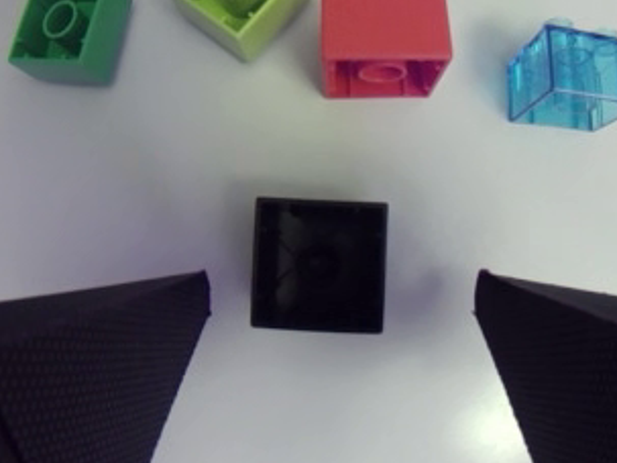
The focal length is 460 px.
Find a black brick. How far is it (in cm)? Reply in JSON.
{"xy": [318, 264], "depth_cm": 11.0}
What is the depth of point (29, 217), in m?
0.130
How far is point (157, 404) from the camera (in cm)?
7.8
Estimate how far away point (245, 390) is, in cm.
12.3
